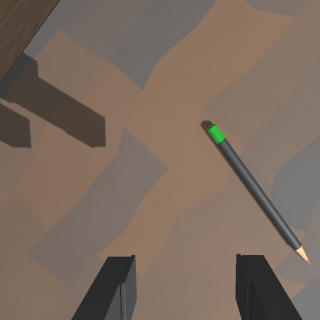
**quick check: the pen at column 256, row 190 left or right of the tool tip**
right

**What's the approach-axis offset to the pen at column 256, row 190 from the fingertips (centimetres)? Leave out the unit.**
9.7

